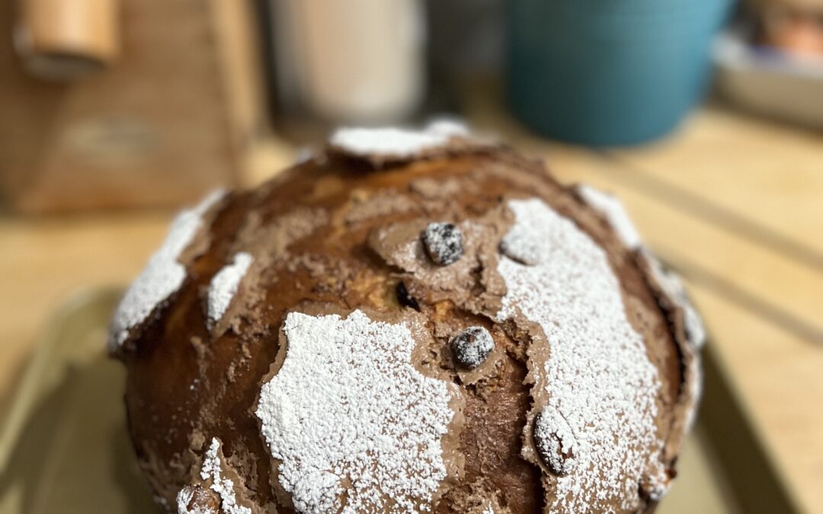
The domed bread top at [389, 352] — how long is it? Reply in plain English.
The estimated length of the domed bread top at [389, 352] is 0.165 m.
